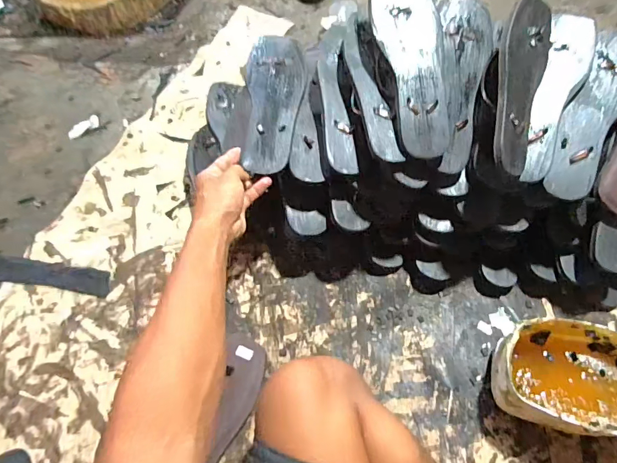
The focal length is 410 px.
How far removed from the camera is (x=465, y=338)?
62.4cm

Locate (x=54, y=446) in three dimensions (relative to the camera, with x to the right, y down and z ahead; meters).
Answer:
(-0.348, 0.301, 0.658)

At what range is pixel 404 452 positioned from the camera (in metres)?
0.421

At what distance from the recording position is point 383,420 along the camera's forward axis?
440mm

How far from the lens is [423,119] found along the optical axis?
0.517 meters

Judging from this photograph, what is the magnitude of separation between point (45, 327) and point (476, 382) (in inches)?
27.30

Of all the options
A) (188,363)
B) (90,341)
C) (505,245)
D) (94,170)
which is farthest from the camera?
(94,170)

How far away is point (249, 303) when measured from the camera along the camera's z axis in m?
0.708

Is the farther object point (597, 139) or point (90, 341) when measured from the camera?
point (90, 341)

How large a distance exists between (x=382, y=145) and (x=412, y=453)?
0.360 metres

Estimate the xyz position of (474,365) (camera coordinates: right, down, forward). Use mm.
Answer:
(258, 206, 601)

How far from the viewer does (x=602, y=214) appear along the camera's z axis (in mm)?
529

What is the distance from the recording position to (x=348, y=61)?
56.6 cm

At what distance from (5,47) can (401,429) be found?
51.80 inches

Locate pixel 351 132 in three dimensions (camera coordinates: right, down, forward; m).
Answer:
(0.067, -0.145, 0.584)

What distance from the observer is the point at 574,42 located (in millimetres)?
514

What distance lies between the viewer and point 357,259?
702 millimetres

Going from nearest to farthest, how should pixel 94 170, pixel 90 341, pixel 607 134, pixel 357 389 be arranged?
pixel 357 389 < pixel 607 134 < pixel 90 341 < pixel 94 170

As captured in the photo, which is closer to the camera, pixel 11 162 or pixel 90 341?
pixel 90 341

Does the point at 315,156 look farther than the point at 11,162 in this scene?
No

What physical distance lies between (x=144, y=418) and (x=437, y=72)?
496mm

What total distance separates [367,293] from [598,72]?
0.482 metres

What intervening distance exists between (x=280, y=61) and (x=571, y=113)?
44.4 centimetres
